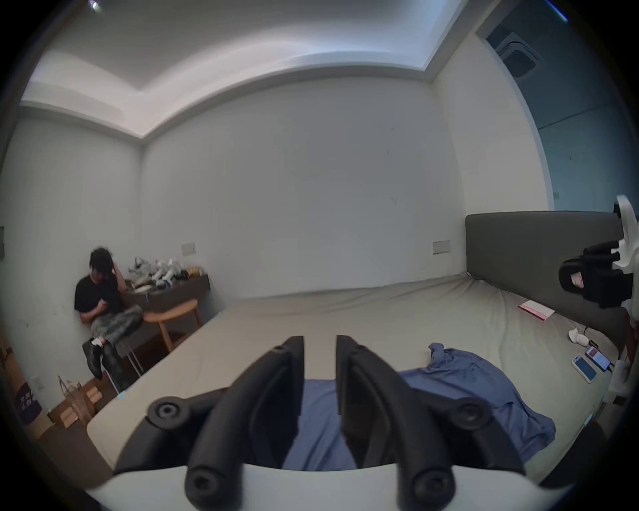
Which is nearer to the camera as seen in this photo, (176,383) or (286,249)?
(176,383)

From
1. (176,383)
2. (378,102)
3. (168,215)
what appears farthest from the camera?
(168,215)

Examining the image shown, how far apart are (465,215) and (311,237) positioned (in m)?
1.329

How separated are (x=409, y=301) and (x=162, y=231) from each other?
2264 millimetres

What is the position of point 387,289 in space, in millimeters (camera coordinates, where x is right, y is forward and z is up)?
(497, 1324, -244)

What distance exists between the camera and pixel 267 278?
4.837 feet

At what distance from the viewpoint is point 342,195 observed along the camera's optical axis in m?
1.348

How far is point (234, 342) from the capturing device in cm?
82.5

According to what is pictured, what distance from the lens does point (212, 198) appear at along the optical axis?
4.628 feet

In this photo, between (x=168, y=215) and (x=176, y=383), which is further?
(x=168, y=215)

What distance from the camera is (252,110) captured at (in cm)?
127.8

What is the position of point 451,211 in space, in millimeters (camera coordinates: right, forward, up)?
(1095, 1294, 375)

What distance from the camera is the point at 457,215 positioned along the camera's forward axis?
1293 mm

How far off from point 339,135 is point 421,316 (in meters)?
1.373

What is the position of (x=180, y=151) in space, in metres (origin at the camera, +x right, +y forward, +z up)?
(-1.395, 1.363, 1.048)

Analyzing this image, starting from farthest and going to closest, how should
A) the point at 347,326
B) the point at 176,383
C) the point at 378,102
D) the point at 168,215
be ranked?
the point at 168,215, the point at 378,102, the point at 347,326, the point at 176,383

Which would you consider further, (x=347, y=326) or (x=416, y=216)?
(x=416, y=216)

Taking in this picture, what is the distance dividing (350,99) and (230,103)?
111.6 cm

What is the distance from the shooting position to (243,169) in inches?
53.60

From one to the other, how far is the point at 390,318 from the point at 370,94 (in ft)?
5.734

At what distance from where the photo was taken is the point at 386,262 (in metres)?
1.395

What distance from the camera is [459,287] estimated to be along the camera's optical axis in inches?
43.15

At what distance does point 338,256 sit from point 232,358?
99.5cm
